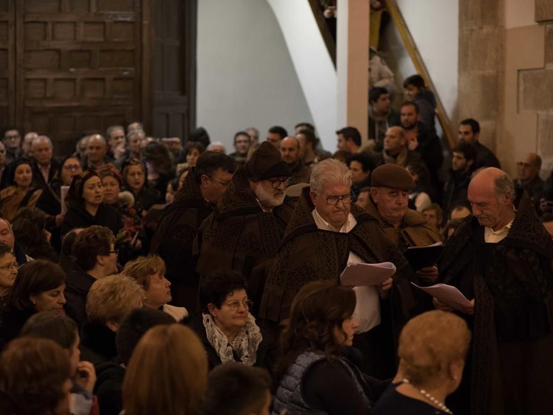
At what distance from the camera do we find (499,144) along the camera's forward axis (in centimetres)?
1889

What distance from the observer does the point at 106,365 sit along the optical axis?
691 cm

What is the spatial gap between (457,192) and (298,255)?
7971mm

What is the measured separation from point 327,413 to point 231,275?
5.74 feet

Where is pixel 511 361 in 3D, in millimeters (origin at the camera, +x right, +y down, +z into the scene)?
(1183, 775, 8647)

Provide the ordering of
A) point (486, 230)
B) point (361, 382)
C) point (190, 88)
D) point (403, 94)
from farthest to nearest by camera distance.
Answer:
point (190, 88)
point (403, 94)
point (486, 230)
point (361, 382)

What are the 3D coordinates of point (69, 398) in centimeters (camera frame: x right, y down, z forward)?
(-68, 62, 561)

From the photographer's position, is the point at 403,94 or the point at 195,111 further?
the point at 195,111

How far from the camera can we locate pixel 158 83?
25.5 m

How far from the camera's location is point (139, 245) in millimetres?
12808

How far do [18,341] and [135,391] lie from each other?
1.39 feet

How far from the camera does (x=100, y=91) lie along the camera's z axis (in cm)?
2479

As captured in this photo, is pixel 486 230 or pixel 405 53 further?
pixel 405 53

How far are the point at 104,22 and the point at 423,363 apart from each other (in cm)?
1913

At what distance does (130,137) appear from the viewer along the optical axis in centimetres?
2055

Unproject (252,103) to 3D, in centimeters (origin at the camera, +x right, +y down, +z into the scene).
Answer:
(-39, -171, 2830)

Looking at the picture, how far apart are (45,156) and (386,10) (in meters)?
5.98

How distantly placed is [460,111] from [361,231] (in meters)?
10.8

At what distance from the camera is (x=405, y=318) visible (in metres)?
8.79

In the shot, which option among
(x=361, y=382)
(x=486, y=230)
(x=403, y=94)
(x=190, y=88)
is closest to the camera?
(x=361, y=382)

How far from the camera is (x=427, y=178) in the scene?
1664 cm

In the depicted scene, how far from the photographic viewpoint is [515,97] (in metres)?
18.7

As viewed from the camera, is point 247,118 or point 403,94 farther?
point 247,118
